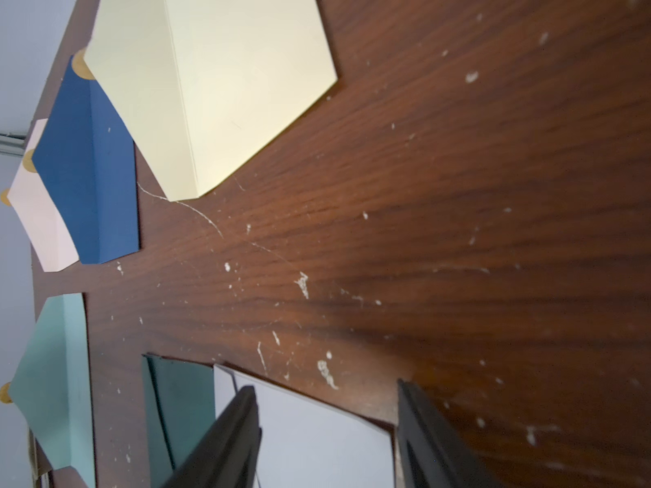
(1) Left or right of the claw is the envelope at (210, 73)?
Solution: left
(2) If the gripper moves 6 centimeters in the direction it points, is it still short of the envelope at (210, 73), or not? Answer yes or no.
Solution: yes
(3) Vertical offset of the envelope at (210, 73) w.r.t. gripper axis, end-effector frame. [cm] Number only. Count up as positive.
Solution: +10.2
